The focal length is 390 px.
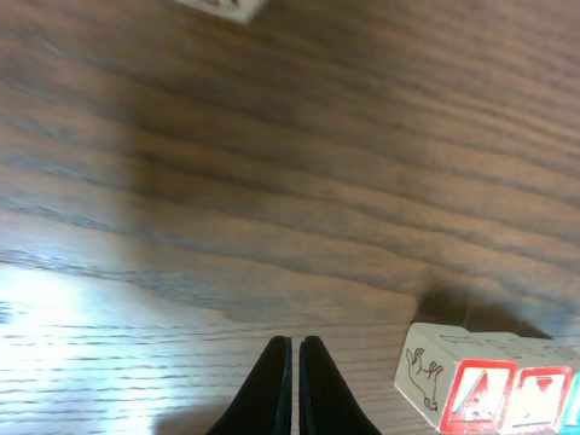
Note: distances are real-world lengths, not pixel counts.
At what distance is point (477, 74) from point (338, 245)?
3.42 inches

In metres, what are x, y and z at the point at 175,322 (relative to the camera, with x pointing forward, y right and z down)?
(0.133, -0.039, 0.035)

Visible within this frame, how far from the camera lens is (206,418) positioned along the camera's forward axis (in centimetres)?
14.4

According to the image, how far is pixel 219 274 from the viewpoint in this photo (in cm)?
13.5

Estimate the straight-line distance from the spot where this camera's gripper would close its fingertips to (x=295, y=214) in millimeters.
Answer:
56

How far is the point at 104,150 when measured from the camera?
0.12 m

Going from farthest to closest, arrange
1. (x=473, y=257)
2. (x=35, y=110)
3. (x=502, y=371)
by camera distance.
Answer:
1. (x=473, y=257)
2. (x=502, y=371)
3. (x=35, y=110)

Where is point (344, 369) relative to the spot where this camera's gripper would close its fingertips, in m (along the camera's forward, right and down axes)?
(0.064, 0.023, 0.028)

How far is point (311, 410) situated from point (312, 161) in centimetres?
9.0

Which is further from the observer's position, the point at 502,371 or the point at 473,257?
the point at 473,257

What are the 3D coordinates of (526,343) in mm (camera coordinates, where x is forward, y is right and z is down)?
(176, 108, 57)

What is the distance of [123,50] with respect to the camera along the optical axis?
11.2 centimetres

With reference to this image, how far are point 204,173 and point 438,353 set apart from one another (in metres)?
0.11

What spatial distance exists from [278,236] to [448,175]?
7.4 cm

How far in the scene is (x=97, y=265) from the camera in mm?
121

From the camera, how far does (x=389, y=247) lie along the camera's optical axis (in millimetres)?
155

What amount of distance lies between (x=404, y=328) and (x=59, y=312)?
128 millimetres

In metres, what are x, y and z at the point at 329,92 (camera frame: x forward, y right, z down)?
(0.134, 0.014, -0.043)

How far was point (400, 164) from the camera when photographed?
149mm

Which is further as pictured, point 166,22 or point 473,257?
point 473,257

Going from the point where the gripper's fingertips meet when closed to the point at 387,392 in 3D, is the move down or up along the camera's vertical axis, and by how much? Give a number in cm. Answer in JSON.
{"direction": "down", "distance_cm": 4.2}

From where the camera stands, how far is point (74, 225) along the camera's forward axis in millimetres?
117

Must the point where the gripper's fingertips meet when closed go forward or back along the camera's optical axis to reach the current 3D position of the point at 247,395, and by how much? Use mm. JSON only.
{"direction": "back", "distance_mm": 31}

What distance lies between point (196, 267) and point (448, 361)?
9.7 centimetres

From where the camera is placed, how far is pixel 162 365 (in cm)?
13.4

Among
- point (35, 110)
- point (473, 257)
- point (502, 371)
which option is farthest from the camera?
point (473, 257)

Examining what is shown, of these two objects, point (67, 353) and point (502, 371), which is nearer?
point (67, 353)
